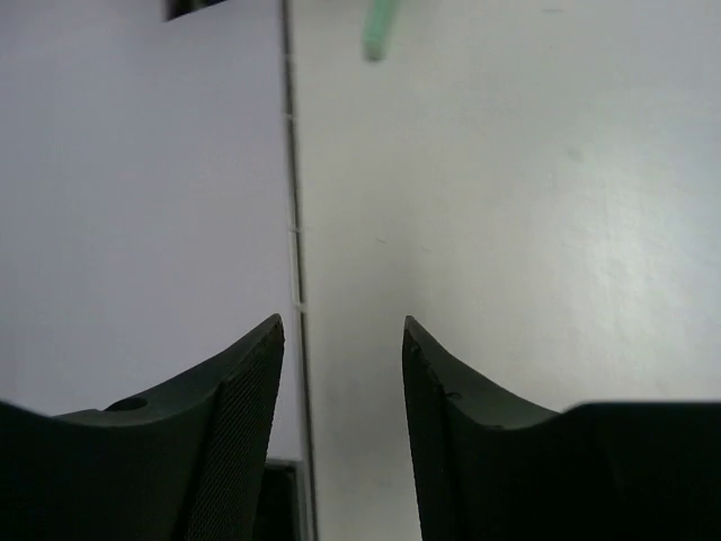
i need the depth for the spot at pixel [555, 396]
I need it in meters.
The range from the camera to the spot at pixel [555, 396] is 0.300 metres.
the depth at the spot at pixel [564, 103], in meters?
Measured from the camera, the spot at pixel [564, 103] is 0.303 metres away.
Which sits in front relative to the camera, the spot at pixel [55, 154] or the spot at pixel [673, 321]?
Of the spot at pixel [673, 321] and the spot at pixel [55, 154], the one nearer the lens is the spot at pixel [673, 321].
Answer this for the image: the spot at pixel [35, 162] closer to the camera than the spot at pixel [374, 303]?
No
Given 0.6 metres, is the spot at pixel [172, 315] nearer the camera than that?
Yes
In the actual world, the spot at pixel [55, 154] is how far from the spot at pixel [172, 315], in meters?
A straight line from the spot at pixel [55, 154] to the spot at pixel [172, 315] would be 0.228 metres long.
